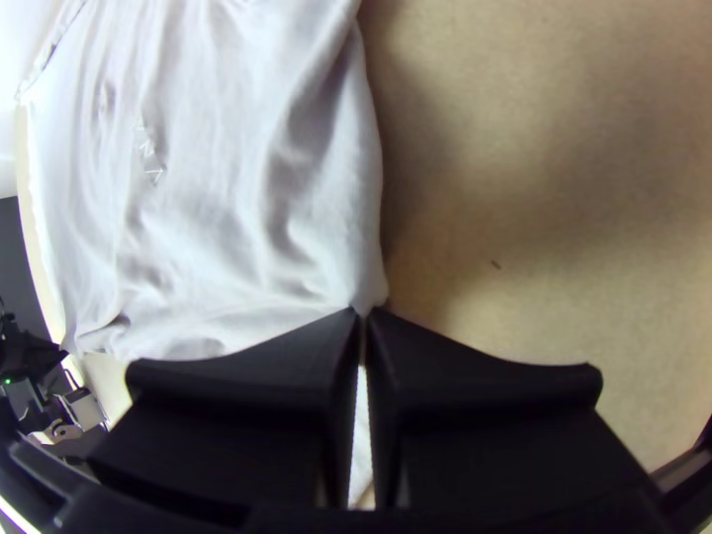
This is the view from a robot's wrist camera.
Question: whats closer to the camera the spot at pixel (x=593, y=183) or the spot at pixel (x=159, y=116)
Tell me briefly.
Answer: Looks like the spot at pixel (x=593, y=183).

Question: Let me check the distance from the spot at pixel (x=144, y=37) to the spot at pixel (x=572, y=270). Tell me briefly.
Answer: The distance is about 244 mm.

Question: Given the spot at pixel (x=408, y=357) and the spot at pixel (x=530, y=226), return the one farther from the camera. Tell me briefly.
Answer: The spot at pixel (x=530, y=226) lies farther out.

Question: What's the range from the camera to the spot at pixel (x=144, y=37)? Tell me briefly.
Answer: 138 mm or so.

